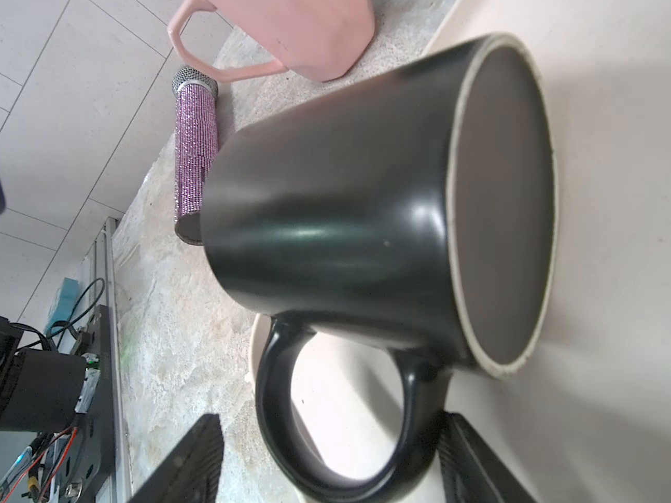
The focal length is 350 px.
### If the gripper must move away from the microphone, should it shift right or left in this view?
right

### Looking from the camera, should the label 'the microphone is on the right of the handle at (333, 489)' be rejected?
yes

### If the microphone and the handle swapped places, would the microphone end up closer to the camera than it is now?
yes

